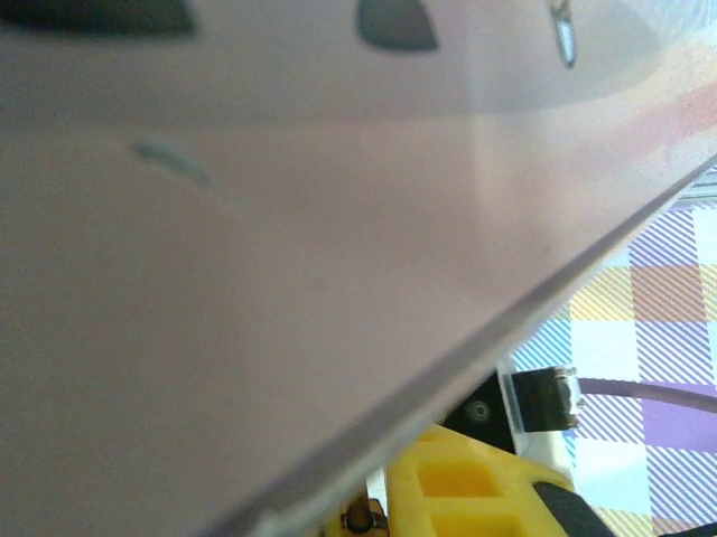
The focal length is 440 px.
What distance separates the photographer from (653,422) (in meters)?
0.61

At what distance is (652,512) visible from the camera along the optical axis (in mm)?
582

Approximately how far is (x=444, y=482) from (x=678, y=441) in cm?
70.9

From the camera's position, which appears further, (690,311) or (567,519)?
(690,311)

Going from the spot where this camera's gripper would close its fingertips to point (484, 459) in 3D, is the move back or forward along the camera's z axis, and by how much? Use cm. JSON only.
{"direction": "back", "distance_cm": 2.3}

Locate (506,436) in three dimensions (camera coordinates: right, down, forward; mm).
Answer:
(58, 63, 164)

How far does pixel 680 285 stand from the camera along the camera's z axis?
0.65 m

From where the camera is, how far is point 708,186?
0.66 metres

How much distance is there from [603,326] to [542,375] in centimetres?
60.1

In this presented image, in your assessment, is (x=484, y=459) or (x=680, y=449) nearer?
(x=484, y=459)

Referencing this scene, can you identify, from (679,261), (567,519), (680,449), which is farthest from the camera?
(679,261)

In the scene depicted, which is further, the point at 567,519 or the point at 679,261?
the point at 679,261

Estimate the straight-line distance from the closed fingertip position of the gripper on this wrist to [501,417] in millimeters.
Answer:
95

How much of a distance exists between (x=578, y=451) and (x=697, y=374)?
0.20 metres

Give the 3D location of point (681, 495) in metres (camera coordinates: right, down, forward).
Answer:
(0.436, 0.298, 0.576)

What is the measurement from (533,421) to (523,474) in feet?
0.38

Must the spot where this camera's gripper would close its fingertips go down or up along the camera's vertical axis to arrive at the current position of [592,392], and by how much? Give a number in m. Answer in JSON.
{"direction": "down", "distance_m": 0.149}

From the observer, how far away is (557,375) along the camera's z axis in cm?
16.7

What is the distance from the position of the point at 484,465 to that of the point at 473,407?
0.11 meters

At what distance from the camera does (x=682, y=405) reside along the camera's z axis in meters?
0.60

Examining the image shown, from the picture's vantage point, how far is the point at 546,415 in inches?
6.49

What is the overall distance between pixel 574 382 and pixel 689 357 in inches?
23.64

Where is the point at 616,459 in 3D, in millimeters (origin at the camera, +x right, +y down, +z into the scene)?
(374, 268, 616)

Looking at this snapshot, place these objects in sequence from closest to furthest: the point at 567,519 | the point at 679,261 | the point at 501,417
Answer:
the point at 567,519
the point at 501,417
the point at 679,261

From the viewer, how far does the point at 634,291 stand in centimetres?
67.6

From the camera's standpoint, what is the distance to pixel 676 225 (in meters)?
0.68

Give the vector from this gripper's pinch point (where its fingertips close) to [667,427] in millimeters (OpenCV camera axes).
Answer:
(437, 185, 512)
